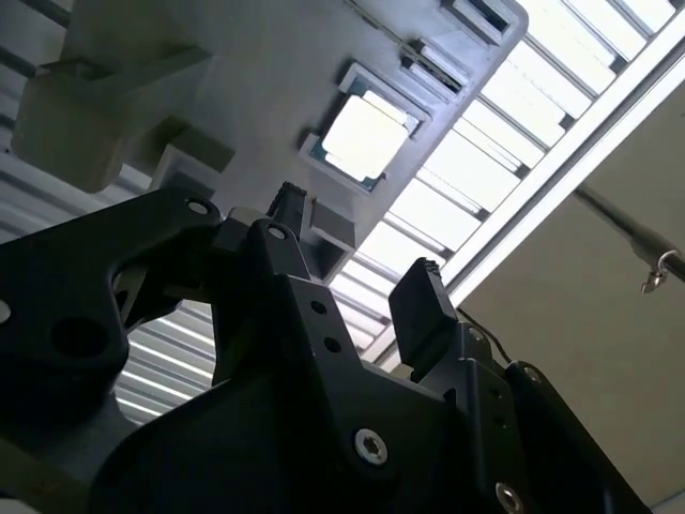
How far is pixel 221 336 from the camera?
0.321 feet

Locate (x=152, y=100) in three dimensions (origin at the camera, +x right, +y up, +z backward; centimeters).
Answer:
(-7.8, 6.5, -17.4)

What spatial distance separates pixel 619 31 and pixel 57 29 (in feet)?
1.071

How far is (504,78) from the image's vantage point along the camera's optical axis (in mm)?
258

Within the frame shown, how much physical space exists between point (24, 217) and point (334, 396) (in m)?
0.332

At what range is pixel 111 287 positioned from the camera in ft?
0.237

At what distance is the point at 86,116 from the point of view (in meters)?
0.127

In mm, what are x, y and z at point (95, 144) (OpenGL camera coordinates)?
(-77, 35, -131)

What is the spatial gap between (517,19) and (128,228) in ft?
0.720

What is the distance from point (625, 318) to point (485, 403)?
1608 millimetres

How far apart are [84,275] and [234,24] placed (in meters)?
0.213

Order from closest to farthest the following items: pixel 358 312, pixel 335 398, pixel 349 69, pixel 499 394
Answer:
pixel 335 398
pixel 499 394
pixel 349 69
pixel 358 312

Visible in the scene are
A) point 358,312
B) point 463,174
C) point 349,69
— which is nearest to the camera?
point 349,69

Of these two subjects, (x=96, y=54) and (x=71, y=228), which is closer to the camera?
(x=71, y=228)

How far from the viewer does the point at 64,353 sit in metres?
0.061

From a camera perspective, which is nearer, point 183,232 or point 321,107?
point 183,232

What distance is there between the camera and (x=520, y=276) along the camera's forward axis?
1.319 meters

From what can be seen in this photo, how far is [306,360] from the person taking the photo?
0.072 metres

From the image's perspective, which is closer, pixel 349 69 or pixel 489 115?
pixel 349 69

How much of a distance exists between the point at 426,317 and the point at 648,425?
2103 mm

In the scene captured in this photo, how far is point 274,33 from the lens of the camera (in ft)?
0.782

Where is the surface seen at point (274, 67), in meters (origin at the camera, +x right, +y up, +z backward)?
(-0.039, 0.111, -0.248)

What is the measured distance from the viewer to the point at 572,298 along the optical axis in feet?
4.451
